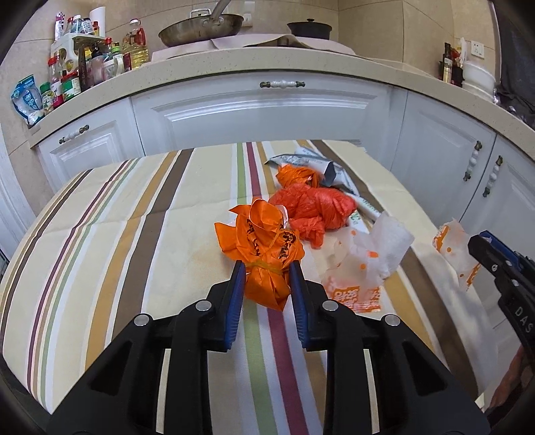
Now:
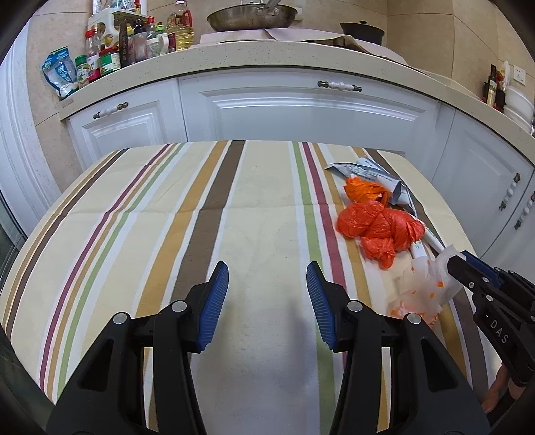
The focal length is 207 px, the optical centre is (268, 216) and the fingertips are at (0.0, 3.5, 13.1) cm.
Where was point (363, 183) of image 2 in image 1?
[292, 169]
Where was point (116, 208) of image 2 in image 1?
[81, 222]
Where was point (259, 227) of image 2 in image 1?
[195, 223]
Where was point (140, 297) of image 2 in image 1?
[98, 297]
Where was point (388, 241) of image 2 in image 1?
[315, 219]
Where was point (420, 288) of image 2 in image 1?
[347, 259]
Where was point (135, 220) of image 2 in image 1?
[95, 231]
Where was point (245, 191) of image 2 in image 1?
[187, 192]
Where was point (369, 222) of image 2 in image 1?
[294, 203]
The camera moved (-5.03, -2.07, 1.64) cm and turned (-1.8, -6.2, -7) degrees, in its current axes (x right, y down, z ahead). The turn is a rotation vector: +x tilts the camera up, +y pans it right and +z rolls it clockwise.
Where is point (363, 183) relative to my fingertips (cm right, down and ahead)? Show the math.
Match in image 1: (292, 169)
Lens distortion: too large to triangulate
Depth ≈ 22.6 cm
Right of the camera ≈ 11.4 cm
Down from the camera ≈ -3.9 cm
Offset = (right, down, depth) - fingertips = (11.4, -3.9, 22.6) - (0.0, 3.5, 13.1) = (11.4, -7.4, 9.5) cm
Between the fingers? no
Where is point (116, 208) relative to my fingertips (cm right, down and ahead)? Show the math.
Match in image 1: (81, 222)
Lens distortion: too large to triangulate
Depth ≈ 25.2 cm
Right of the camera ≈ -23.1 cm
Down from the camera ≈ -1.3 cm
Offset = (right, down, depth) - fingertips = (-23.1, -1.3, 25.2) - (0.0, 3.5, 13.1) = (-23.1, -4.8, 12.1) cm
Between the fingers? no
